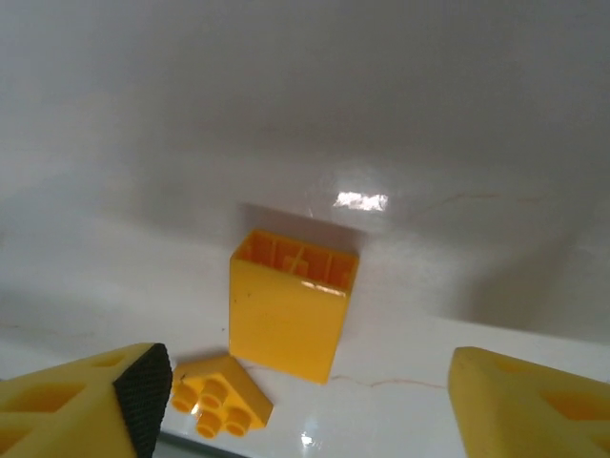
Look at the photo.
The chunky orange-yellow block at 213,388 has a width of 0.034 meters.
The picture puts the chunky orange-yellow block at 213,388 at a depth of 0.135 meters.
